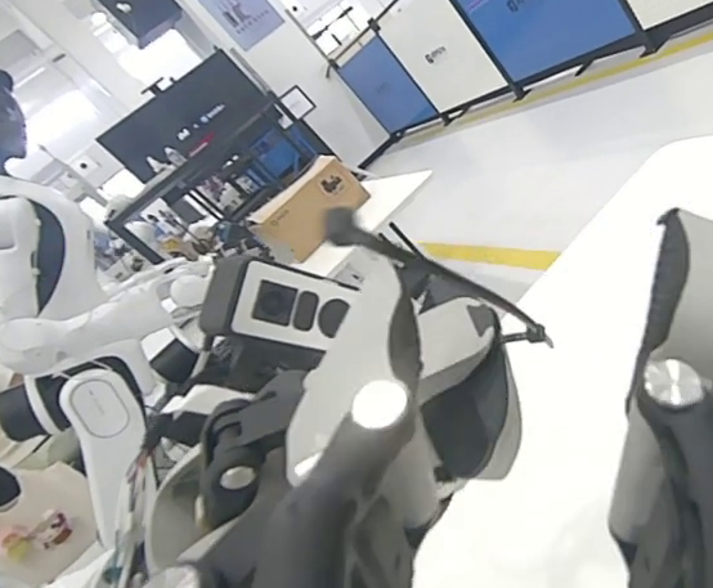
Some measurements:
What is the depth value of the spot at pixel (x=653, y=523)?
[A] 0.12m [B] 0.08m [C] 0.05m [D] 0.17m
B
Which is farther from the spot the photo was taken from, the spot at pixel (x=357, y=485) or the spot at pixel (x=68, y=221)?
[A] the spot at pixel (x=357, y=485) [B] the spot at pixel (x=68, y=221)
B
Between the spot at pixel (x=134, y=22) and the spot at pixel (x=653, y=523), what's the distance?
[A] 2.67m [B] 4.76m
B
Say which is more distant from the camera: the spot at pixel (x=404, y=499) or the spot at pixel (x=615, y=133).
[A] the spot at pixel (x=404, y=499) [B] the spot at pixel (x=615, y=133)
B
